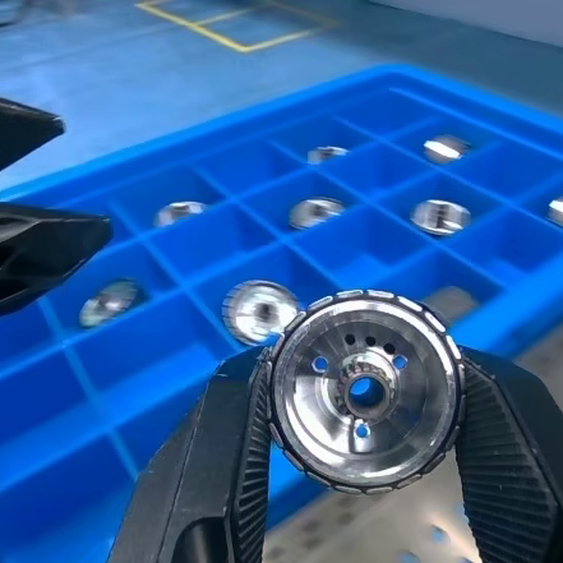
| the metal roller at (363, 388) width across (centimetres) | 3 |
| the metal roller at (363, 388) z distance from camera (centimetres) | 9 |
